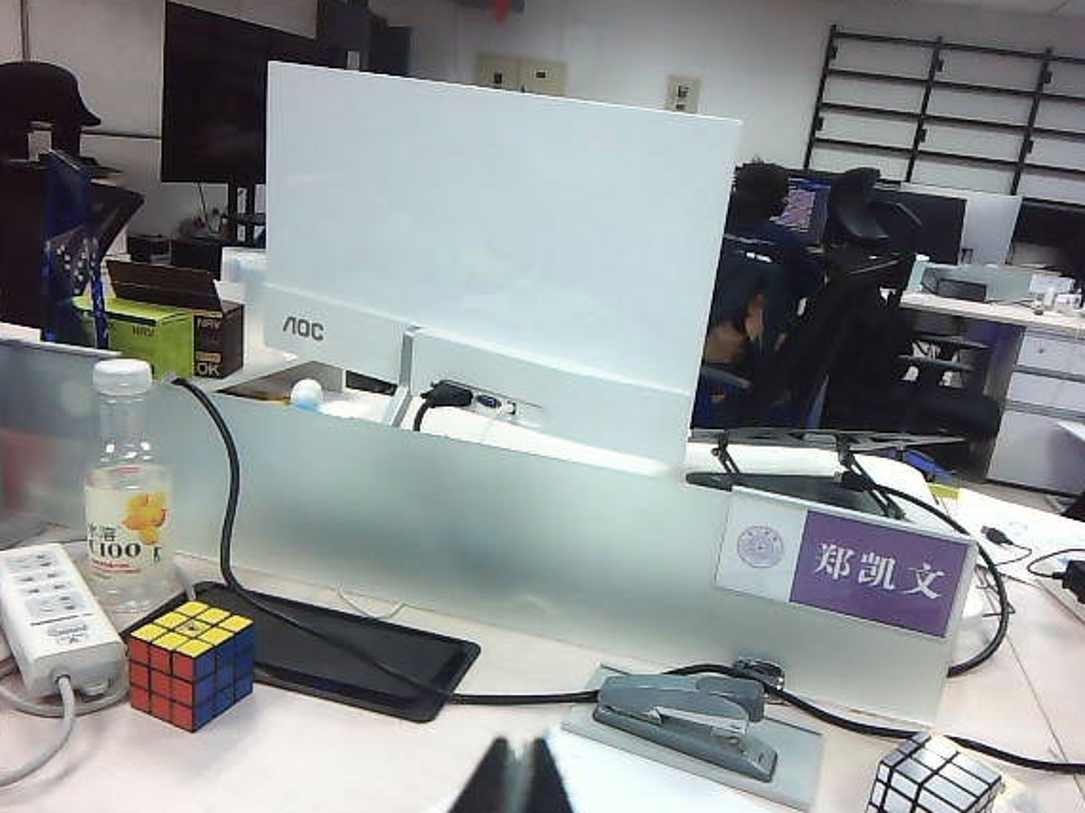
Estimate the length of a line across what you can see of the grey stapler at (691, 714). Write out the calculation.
Actual span ~ 5.6 cm
Edges: (679, 751), (706, 676)
Apparent span = sqrt((706 - 679)**2 + (751 - 676)**2) = 80 px
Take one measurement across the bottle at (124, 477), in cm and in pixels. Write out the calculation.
Actual span ~ 20.4 cm
Edges: (116, 359), (135, 611)
Apparent span = sqrt((135 - 116)**2 + (611 - 359)**2) = 253 px
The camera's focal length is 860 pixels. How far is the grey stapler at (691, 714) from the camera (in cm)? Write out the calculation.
Distance = focal length * actual span / apparent span = 860 * 5.6 / 80 = 60.2 cm
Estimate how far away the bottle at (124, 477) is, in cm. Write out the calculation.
Distance = focal length * actual span / apparent span = 860 * 20.4 / 253 = 69.3 cm
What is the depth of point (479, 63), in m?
6.238
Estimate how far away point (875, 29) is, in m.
5.892
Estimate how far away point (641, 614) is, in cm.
72.6
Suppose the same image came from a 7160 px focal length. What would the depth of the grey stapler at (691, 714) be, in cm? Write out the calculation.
Distance = focal length * actual span / apparent span = 7160 * 5.6 / 80 = 501.2 cm
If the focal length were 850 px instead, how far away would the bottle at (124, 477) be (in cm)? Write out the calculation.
Distance = focal length * actual span / apparent span = 850 * 20.4 / 253 = 68.5 cm
